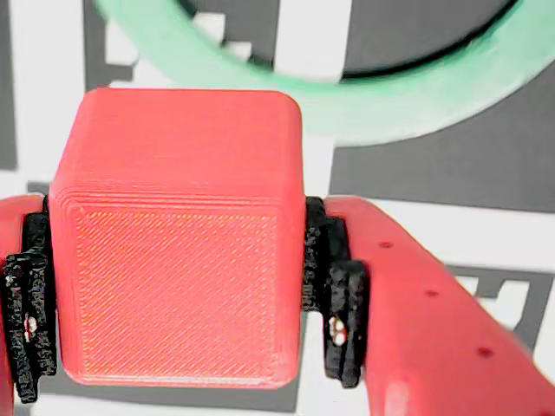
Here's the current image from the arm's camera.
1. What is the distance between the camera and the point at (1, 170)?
approx. 11.8 cm
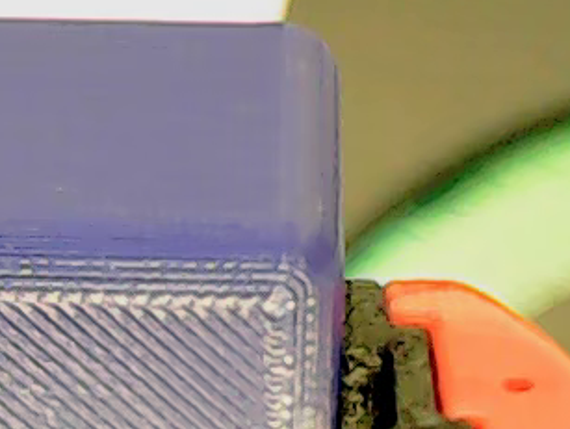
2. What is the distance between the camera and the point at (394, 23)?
approx. 9.4 cm
